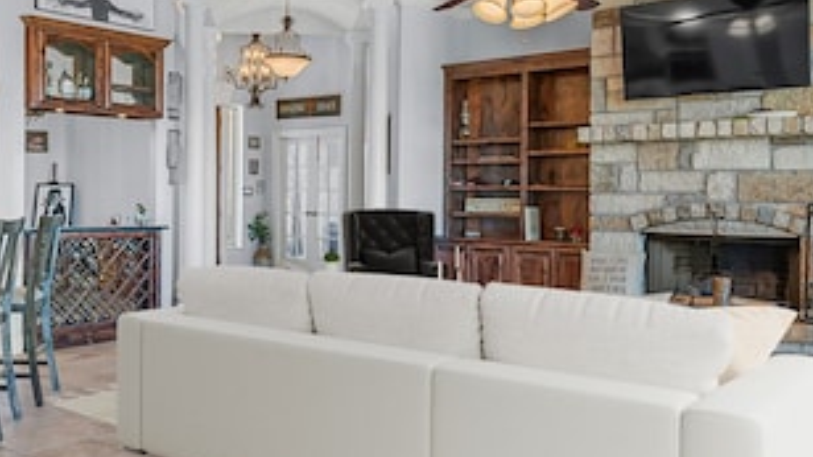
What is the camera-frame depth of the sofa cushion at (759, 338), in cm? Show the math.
Edges: (721, 310), (795, 311)
True span parallel to the image plane ≈ 21.9 cm
Span in pixels = √((795 − 721)² + (311 − 310)²) = 74 px
Focal length ≈ 830 px
Distance = focal length × true span ÷ span in pixels = 830 × 21.9 ÷ 74 = 245.6 cm
